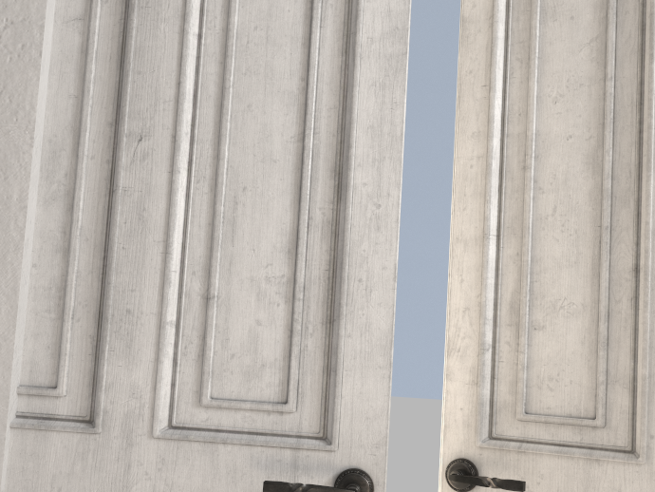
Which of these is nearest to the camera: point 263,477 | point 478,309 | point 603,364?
point 263,477

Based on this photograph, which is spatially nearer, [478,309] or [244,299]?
[244,299]

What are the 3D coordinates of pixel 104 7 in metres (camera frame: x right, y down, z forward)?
(-0.49, -0.53, 1.87)

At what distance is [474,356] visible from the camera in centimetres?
203

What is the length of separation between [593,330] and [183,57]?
1.10 m

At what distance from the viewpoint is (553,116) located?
205 centimetres

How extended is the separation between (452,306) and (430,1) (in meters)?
38.9

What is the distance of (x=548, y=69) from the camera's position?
6.81ft

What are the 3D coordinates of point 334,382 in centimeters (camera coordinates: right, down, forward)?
(1, 28, 169)

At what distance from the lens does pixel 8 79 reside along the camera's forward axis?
183 cm

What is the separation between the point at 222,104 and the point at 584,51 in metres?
0.88

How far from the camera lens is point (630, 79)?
198cm

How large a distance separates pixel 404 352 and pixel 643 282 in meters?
41.3

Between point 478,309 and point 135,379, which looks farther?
point 478,309

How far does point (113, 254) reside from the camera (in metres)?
1.76

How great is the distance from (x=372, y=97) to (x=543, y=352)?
723mm

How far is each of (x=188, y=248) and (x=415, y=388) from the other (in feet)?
137

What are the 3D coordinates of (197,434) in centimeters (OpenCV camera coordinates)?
(-27, 39, 170)

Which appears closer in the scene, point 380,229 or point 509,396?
point 380,229

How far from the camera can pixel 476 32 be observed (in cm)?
216

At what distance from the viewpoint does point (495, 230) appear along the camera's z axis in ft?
6.79

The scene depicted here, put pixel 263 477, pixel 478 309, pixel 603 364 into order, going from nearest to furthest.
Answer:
pixel 263 477 < pixel 603 364 < pixel 478 309

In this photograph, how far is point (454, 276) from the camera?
2.08 m
